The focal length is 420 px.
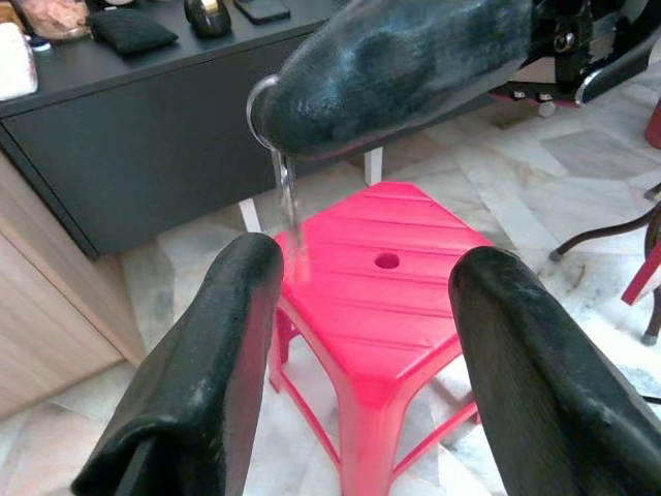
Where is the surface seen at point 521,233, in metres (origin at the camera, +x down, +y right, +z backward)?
(-0.043, 0.508, -1.134)

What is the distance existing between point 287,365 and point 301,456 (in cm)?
18.9

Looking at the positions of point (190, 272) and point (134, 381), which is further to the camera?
point (190, 272)

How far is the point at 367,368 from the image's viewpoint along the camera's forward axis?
44.6 cm

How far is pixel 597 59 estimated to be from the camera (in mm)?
110

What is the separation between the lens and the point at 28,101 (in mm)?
627

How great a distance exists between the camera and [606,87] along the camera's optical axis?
0.117 meters

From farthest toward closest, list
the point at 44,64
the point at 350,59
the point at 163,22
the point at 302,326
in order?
the point at 163,22
the point at 44,64
the point at 302,326
the point at 350,59

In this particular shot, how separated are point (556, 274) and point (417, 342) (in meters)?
0.738

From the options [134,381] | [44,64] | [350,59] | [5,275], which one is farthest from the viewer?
[44,64]

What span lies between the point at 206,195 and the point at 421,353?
62.2cm

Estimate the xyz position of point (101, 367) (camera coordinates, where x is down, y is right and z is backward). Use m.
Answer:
(0.241, -0.474, -0.847)

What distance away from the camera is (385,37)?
0.089 metres

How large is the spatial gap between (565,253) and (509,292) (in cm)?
114.3

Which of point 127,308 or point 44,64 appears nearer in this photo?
point 44,64

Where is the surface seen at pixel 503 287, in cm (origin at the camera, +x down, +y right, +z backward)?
(0.8, 3.3, -8.1)

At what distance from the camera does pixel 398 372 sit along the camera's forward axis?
44.3 centimetres

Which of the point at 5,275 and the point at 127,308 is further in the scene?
the point at 127,308

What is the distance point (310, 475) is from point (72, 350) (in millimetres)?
502

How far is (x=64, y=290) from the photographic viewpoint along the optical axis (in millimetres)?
681

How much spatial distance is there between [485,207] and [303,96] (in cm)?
120.5

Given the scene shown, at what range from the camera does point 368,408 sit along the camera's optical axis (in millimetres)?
456

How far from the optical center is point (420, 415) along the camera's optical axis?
2.708ft
